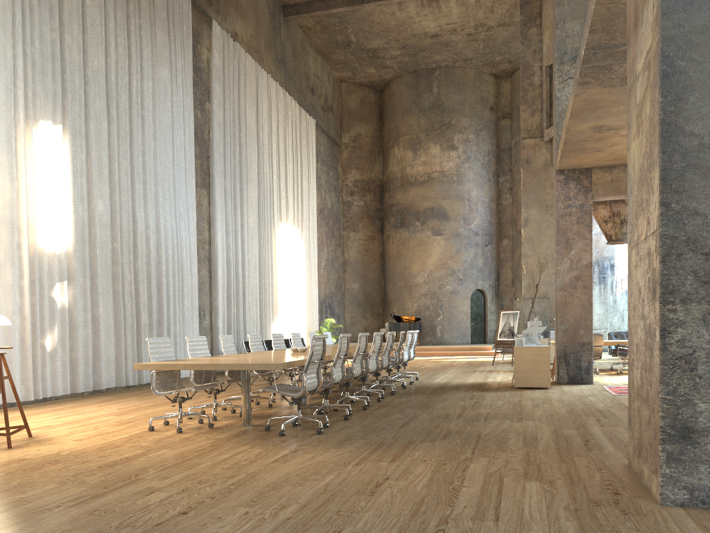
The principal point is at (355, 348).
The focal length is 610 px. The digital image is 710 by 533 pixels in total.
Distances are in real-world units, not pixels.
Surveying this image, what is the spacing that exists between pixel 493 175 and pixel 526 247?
897 cm

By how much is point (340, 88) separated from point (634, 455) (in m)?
24.6

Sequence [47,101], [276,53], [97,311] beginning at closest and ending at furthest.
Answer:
[47,101] → [97,311] → [276,53]

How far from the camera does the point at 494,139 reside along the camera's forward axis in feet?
84.1

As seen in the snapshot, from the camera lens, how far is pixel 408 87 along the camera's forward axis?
82.6 feet

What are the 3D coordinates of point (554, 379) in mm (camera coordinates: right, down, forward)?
(3918, 609, 11978)

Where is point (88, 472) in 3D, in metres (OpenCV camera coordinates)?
(-2.08, 0.96, 4.75)

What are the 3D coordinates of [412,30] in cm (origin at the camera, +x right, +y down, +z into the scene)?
(202, -1124, 2151)

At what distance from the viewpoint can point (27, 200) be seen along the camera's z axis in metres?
9.13

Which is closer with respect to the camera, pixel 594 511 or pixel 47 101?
pixel 594 511

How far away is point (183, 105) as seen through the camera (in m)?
13.5

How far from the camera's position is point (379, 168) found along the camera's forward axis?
2706 cm

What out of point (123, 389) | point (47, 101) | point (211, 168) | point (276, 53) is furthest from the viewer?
point (276, 53)

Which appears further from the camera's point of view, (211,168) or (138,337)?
(211,168)

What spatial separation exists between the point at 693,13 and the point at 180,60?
40.3ft

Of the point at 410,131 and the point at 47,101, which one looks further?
the point at 410,131

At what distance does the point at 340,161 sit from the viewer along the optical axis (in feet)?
84.6

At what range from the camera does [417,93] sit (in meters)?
24.9

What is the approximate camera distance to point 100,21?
10.9 meters

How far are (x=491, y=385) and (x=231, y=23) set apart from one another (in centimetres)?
1208

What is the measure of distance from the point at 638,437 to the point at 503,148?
942 inches

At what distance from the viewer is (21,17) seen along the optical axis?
29.7ft

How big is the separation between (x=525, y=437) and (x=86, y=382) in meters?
7.73
